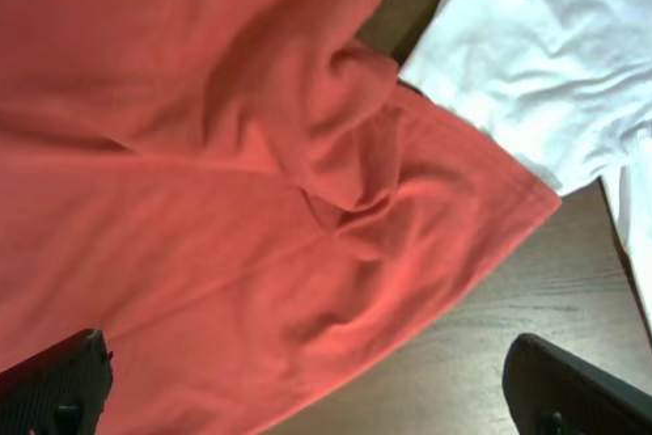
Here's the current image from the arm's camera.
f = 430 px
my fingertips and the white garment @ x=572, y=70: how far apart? Straight-line range from the fingertips to the white garment @ x=572, y=70: 0.283 meters.
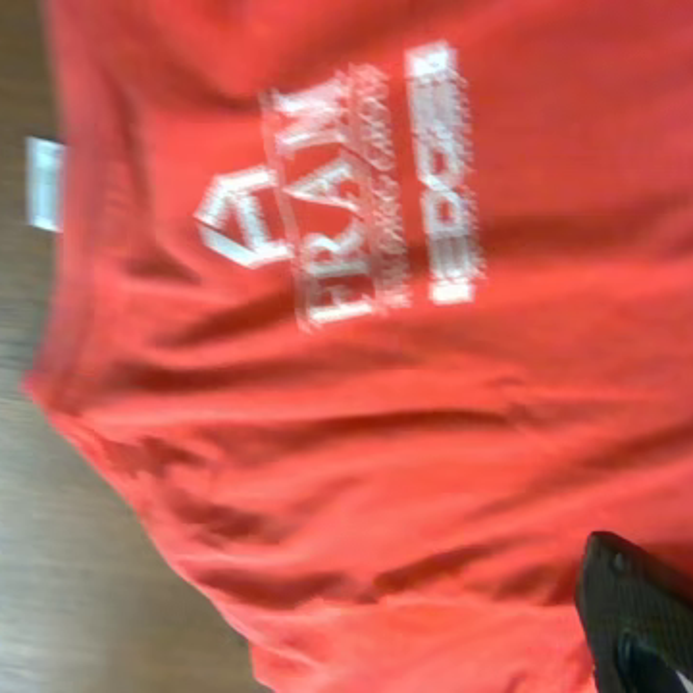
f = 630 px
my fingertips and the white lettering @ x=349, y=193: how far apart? Straight-line range from the fingertips to the white lettering @ x=349, y=193: 0.172 meters.
